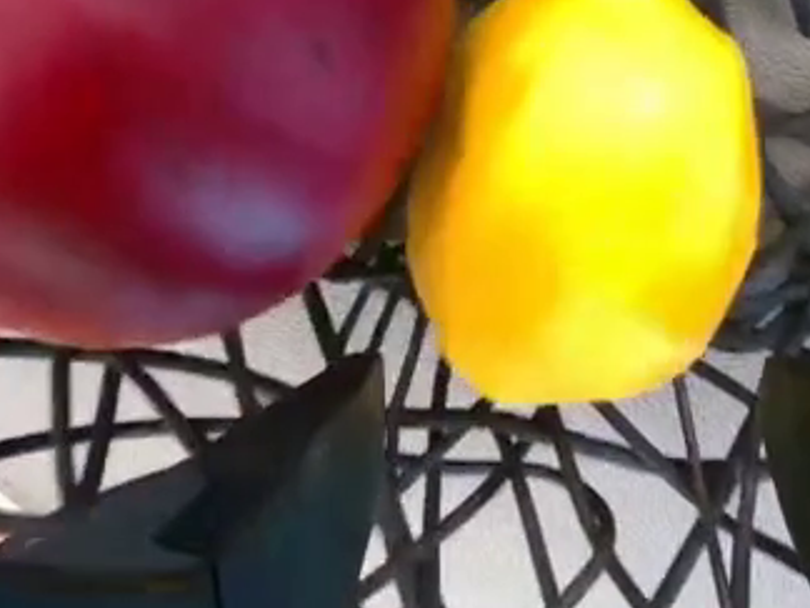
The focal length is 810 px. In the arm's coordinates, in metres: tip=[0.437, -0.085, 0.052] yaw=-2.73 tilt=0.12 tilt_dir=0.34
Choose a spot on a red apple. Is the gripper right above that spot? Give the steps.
Red apple: at (81, 48)
Going straight down, the gripper lands at: (584, 359)
Error right in the image ≈ -0.045 m
Error up in the image ≈ 0.047 m
Image right, in the arm's axes = (cos(yaw), sin(yaw)) = (cos(-2.73), sin(-2.73)) = (-0.916, -0.400)
Image up, in the arm's axes = (-sin(yaw), cos(yaw)) = (0.400, -0.916)
Move = error right · image right + error up · image up = -0.045 · (-0.916, -0.400) + 0.047 · (0.400, -0.916) = (0.060, -0.025) m
Goal = tip + move = (0.437, -0.085) + (0.060, -0.025) = (0.497, -0.110) m
Length of the move = √(0.060² + (-0.025)²) = 0.065 m
Lined up (within 0.02 m)? 0.065 ≥ 0.02, so no
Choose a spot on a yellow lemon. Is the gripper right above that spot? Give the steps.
Yellow lemon: at (578, 173)
Going straight down, the gripper lands at: (584, 359)
Error right in the image ≈ -0.001 m
Error up in the image ≈ 0.028 m
Image right, in the arm's axes = (cos(yaw), sin(yaw)) = (cos(-2.73), sin(-2.73)) = (-0.916, -0.400)
Image up, in the arm's axes = (-sin(yaw), cos(yaw)) = (0.400, -0.916)
Move = error right · image right + error up · image up = -0.001 · (-0.916, -0.400) + 0.028 · (0.400, -0.916) = (0.012, -0.025) m
Goal = tip + move = (0.437, -0.085) + (0.012, -0.025) = (0.449, -0.110) m
Length of the move = √(0.012² + (-0.025)²) = 0.028 m
Lined up (within 0.02 m)? 0.028 ≥ 0.02, so no
